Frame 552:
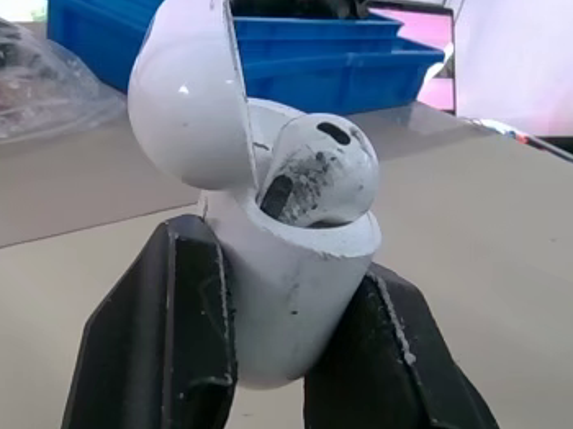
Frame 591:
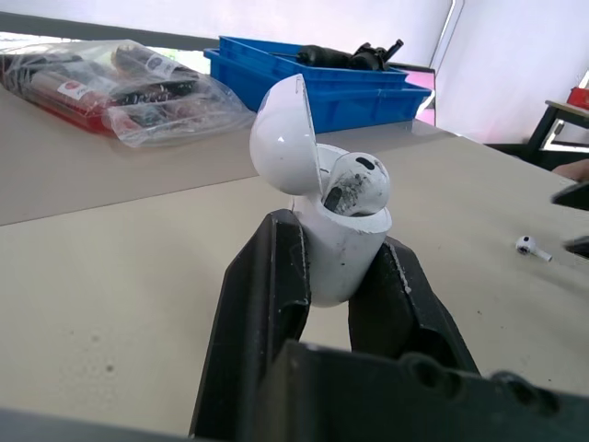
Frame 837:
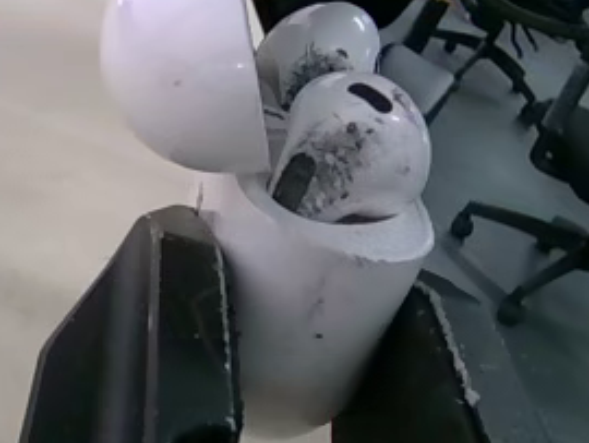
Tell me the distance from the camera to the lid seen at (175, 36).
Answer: ~7.1 centimetres
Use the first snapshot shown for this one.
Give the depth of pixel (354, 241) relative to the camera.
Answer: ~7.2 centimetres
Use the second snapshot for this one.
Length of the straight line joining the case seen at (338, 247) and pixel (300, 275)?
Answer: ~1.0 centimetres
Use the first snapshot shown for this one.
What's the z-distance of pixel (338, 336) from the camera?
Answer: ~8.1 centimetres
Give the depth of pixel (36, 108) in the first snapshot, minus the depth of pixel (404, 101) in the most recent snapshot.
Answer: 29.2 centimetres
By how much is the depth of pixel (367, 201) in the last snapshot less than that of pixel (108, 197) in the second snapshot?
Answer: 19.2 centimetres
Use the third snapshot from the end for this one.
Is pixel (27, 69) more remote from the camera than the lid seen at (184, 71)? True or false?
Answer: True
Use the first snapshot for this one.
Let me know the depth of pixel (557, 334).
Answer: ~34.7 centimetres
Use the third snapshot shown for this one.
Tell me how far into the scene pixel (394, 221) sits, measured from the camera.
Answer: ~7.7 centimetres
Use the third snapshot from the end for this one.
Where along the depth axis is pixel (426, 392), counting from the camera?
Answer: ~6.7 centimetres
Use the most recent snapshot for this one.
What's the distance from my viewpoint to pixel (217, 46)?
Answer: ~7.1 centimetres
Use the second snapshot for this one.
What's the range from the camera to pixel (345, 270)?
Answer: ~7.5 centimetres
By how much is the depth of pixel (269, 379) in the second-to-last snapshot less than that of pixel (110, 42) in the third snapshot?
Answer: 2.0 centimetres
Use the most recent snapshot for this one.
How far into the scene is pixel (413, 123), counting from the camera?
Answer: ~7.7 centimetres
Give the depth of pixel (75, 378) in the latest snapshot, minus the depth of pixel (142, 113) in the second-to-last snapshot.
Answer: -28.2 centimetres
